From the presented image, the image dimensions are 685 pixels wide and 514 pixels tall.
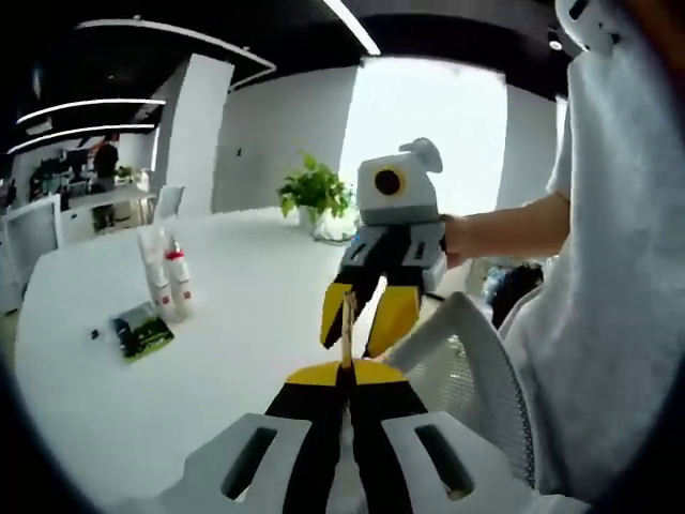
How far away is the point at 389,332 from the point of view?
0.128m

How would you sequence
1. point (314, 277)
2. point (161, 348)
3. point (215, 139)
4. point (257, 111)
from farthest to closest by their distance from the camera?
point (257, 111)
point (215, 139)
point (314, 277)
point (161, 348)

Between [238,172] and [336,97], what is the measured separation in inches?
72.51

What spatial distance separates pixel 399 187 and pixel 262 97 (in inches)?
142.12

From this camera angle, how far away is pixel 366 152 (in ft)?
7.727

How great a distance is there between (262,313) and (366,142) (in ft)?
7.805

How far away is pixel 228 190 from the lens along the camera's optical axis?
10.468 ft

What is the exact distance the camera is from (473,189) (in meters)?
1.985

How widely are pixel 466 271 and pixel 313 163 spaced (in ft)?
6.226

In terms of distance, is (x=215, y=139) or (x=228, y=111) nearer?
(x=215, y=139)

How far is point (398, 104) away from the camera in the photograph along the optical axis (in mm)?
2066

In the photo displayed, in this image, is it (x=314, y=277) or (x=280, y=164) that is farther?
(x=280, y=164)

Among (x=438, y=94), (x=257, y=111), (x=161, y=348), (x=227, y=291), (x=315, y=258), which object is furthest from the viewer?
(x=257, y=111)

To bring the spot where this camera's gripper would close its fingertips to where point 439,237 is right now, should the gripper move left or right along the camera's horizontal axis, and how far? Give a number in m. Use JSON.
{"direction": "right", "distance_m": 0.079}

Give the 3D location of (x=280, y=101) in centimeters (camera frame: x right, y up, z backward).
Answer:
(-92.1, 217.7, -254.6)

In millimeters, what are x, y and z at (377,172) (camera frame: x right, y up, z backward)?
(26, 71, -182)

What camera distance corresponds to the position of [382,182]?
0.187 m

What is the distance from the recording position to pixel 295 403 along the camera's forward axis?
2.70 inches

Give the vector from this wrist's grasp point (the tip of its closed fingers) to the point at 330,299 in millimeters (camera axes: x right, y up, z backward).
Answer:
(-9, 20, -38)

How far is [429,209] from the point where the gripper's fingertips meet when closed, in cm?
13.3

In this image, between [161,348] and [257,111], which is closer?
[161,348]

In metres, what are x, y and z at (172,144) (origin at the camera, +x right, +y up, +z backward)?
(-2.021, 1.309, -1.814)

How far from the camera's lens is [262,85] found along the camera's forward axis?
2.575m

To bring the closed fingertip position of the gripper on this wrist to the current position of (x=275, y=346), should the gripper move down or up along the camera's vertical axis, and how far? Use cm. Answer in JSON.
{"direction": "down", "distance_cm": 10.6}

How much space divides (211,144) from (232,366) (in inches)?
119.80

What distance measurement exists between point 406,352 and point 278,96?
3452 millimetres

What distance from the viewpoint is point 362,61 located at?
6.694ft
